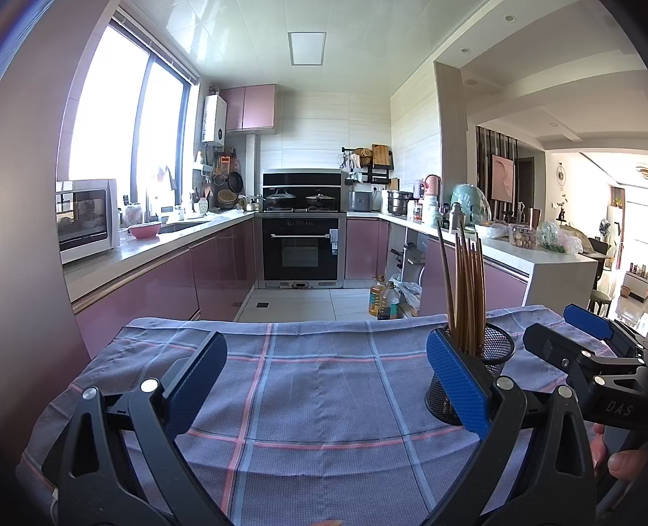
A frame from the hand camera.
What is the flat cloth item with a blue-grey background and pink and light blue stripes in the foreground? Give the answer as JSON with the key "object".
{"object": "tablecloth"}
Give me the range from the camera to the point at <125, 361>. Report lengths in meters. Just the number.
0.26
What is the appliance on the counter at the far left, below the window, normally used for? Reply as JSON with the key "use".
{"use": "heating food"}
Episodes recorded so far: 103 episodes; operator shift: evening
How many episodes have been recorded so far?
103 episodes
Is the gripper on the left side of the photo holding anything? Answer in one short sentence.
No, the gripper on the left is not holding anything.
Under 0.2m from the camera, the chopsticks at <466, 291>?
no
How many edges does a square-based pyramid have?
Eight edges
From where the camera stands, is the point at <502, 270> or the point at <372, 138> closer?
point at <502, 270>
